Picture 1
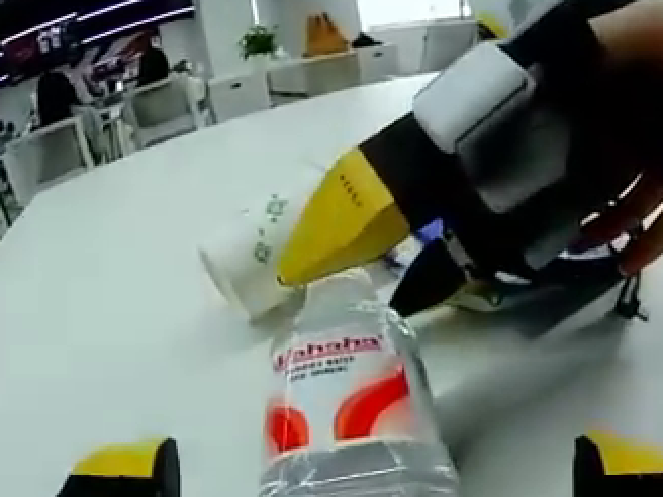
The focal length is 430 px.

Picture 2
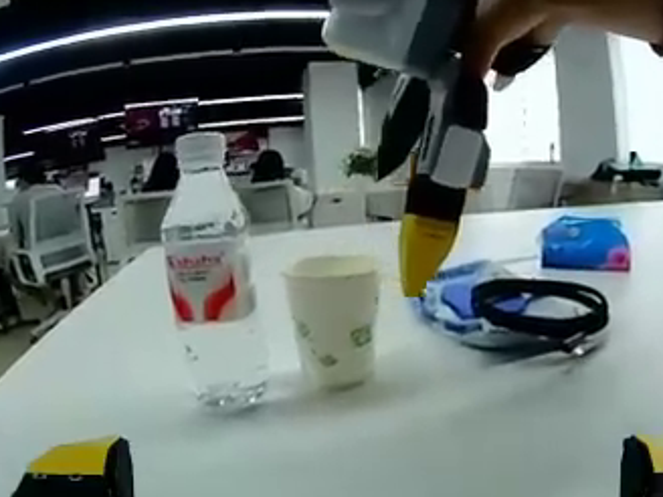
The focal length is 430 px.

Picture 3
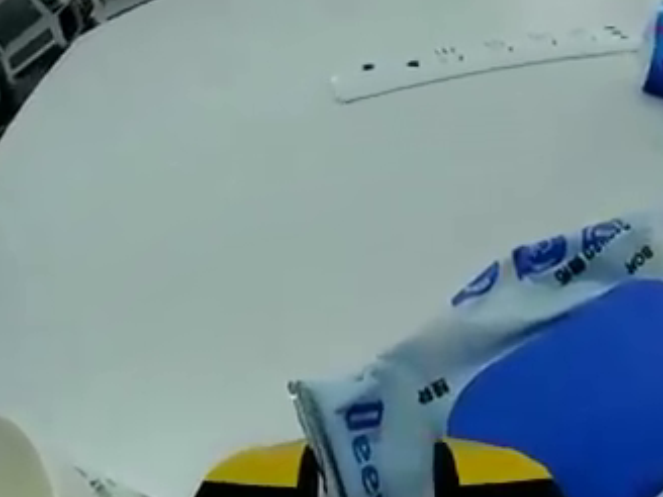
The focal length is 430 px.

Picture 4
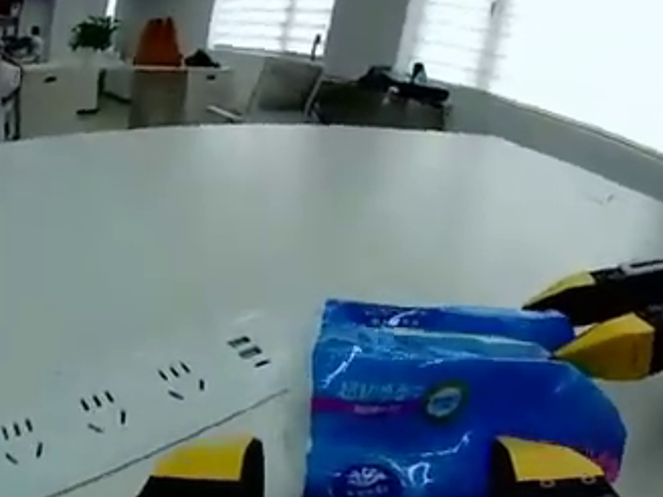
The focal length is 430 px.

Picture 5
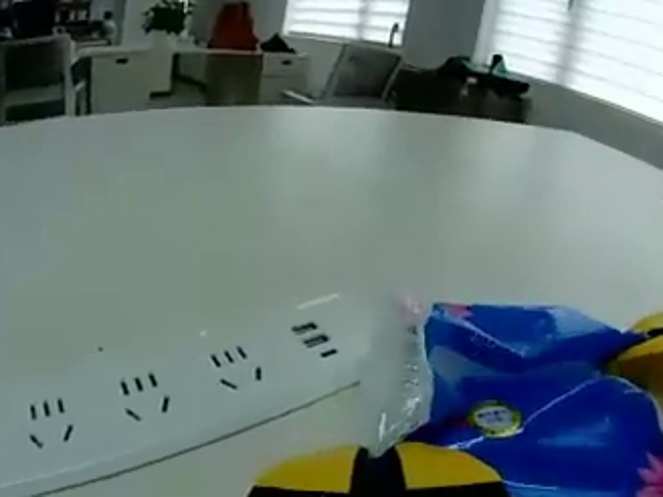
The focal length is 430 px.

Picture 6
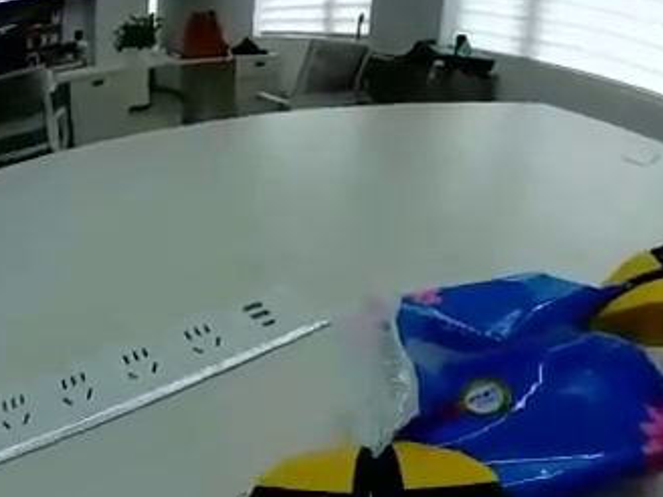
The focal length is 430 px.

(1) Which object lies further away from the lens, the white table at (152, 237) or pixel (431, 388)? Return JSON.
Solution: {"value": "white table at (152, 237)"}
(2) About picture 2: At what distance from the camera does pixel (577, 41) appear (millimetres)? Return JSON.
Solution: {"value_mm": 2781}
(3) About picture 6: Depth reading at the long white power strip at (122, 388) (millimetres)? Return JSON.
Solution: {"value_mm": 210}
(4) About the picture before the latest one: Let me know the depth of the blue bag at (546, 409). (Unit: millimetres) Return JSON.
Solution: {"value_mm": 121}
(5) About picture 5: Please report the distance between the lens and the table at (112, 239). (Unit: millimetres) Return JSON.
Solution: {"value_mm": 261}
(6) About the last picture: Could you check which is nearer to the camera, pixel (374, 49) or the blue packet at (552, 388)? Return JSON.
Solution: {"value": "blue packet at (552, 388)"}
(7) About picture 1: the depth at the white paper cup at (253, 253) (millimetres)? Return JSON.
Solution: {"value_mm": 234}
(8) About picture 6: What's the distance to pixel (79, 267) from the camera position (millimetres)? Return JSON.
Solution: {"value_mm": 314}
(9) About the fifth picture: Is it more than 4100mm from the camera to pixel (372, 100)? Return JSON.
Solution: {"value": false}
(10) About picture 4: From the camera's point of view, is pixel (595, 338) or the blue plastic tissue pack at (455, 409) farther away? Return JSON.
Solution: {"value": "pixel (595, 338)"}
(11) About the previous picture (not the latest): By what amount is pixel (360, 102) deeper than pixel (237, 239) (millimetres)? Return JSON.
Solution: {"value_mm": 2096}
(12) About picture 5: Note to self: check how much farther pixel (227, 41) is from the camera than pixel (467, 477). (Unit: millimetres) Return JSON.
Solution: {"value_mm": 3015}
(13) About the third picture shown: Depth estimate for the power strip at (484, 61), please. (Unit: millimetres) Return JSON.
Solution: {"value_mm": 282}
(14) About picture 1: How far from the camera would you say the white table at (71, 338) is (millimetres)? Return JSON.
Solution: {"value_mm": 273}
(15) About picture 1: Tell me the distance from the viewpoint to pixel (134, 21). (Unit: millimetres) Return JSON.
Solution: {"value_mm": 4940}
